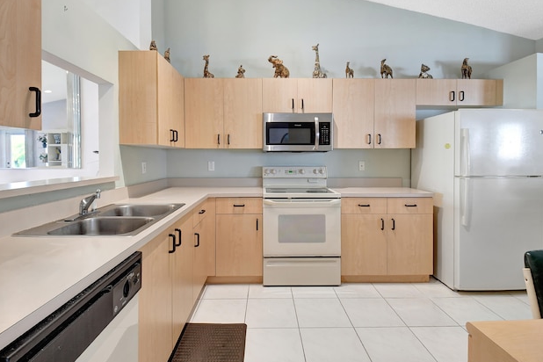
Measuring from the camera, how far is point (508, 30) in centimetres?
374

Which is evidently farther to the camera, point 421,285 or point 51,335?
point 421,285

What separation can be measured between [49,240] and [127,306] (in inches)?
18.9

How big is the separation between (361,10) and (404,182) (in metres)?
2.01

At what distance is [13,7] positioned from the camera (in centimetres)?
101

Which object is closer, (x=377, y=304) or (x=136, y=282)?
(x=136, y=282)

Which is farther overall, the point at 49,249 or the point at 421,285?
the point at 421,285

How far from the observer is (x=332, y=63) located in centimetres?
379

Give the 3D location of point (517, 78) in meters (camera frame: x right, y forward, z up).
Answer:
(2.48, 3.37, 1.03)

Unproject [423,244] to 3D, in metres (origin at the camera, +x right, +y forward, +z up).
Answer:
(1.47, 3.24, -0.62)

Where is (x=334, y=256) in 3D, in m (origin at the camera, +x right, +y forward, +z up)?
(0.60, 3.19, -0.72)

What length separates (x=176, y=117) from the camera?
3130 mm

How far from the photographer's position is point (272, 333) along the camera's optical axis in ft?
7.66

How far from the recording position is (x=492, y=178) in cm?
291

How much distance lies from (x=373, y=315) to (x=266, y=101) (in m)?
2.22

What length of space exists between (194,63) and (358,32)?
1.89 m

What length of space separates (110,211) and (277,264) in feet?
5.36

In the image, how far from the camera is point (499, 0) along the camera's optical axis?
323 cm

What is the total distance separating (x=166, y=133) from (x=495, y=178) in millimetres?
2866

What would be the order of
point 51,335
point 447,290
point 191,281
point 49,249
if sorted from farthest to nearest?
point 447,290 > point 191,281 > point 49,249 > point 51,335

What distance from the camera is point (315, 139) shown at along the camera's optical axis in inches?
132

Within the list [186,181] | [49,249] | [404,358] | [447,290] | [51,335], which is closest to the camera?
[51,335]

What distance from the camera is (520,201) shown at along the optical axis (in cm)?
294
